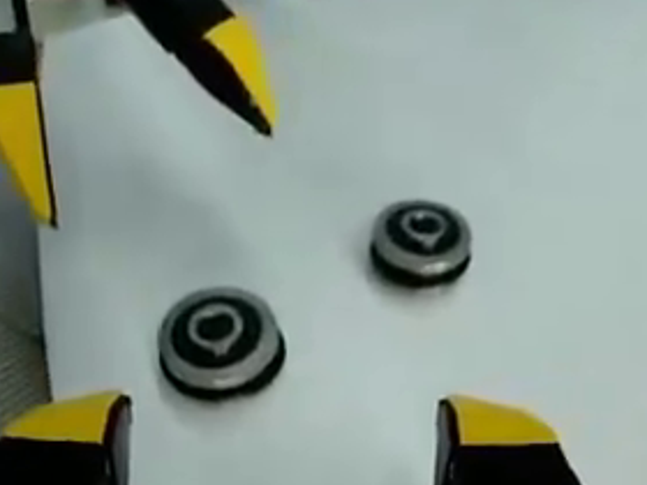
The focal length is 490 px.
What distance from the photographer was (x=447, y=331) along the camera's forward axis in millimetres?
186

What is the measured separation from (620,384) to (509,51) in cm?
34.2

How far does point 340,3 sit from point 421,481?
52.0 centimetres

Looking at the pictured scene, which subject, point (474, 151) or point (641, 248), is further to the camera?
point (474, 151)

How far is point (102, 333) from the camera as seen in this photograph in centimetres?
18.1

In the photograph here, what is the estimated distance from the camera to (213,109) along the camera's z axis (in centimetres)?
32.0

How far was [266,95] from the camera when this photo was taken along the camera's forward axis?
18.6cm

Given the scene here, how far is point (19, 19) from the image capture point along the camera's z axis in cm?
14.5

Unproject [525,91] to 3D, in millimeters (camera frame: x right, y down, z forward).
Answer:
(159, -111, 343)

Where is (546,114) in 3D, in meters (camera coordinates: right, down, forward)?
(0.161, -0.085, 0.316)

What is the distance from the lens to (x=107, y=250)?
0.217 m

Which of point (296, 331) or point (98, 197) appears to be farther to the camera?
point (98, 197)

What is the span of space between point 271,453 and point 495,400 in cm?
7.8

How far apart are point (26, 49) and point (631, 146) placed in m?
0.355

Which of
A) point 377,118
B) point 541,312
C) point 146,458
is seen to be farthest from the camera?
point 377,118

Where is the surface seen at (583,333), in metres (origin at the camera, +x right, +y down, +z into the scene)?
(0.107, 0.041, 0.180)

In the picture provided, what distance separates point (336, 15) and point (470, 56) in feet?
0.558

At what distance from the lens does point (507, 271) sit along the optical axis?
20.8 centimetres

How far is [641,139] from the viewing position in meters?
0.293

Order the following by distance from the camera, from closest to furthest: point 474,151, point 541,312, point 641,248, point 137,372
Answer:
point 137,372, point 541,312, point 641,248, point 474,151

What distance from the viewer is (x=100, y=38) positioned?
1.497ft

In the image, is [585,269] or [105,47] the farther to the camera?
[105,47]

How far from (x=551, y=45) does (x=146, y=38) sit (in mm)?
418
